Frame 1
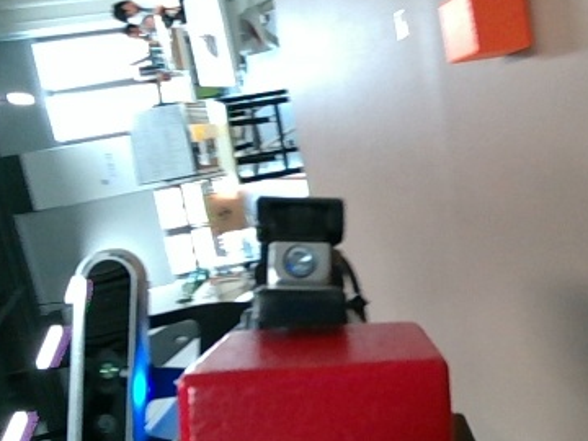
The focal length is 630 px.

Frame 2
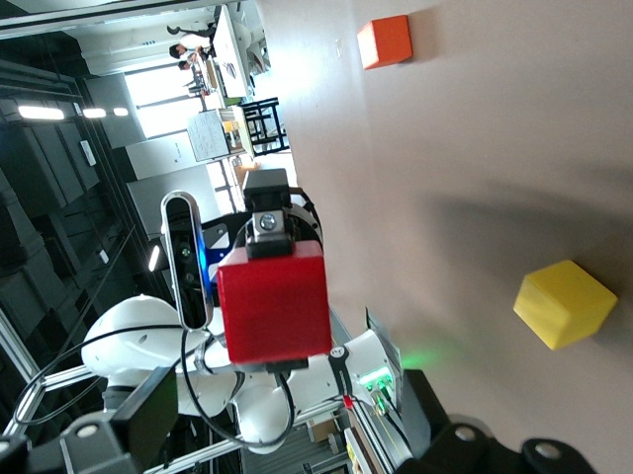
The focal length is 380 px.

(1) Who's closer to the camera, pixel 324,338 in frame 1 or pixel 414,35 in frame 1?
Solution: pixel 324,338 in frame 1
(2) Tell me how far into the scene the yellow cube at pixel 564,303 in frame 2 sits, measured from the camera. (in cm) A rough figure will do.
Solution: approx. 30 cm
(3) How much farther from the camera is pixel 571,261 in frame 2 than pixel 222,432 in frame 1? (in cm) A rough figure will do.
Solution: 22 cm
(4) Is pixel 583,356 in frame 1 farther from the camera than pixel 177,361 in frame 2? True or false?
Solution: false
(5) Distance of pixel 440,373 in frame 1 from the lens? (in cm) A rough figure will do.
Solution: approx. 12 cm
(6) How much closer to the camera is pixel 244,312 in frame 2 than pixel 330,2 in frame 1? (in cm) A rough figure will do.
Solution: 70 cm
